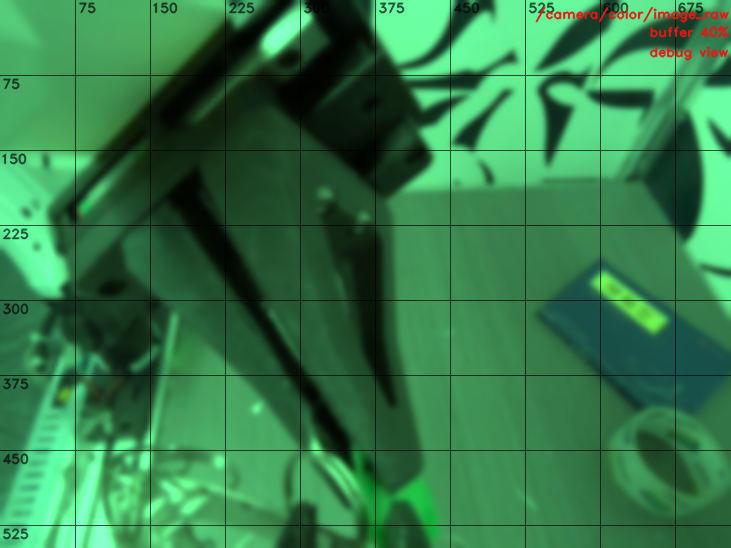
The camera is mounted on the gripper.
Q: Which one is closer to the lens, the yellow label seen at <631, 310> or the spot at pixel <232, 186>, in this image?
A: spot at pixel <232, 186>
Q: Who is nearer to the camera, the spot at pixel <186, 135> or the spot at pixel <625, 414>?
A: spot at pixel <186, 135>
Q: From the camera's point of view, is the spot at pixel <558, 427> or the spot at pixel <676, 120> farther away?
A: spot at pixel <676, 120>
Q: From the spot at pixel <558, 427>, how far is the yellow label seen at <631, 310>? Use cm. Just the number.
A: 18.5
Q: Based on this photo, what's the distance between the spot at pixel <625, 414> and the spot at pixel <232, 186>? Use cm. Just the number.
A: 55.0
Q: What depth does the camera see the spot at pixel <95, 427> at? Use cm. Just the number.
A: 46.6
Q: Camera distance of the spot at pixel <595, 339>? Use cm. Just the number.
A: 55.3
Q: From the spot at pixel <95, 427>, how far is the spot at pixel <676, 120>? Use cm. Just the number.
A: 88.9
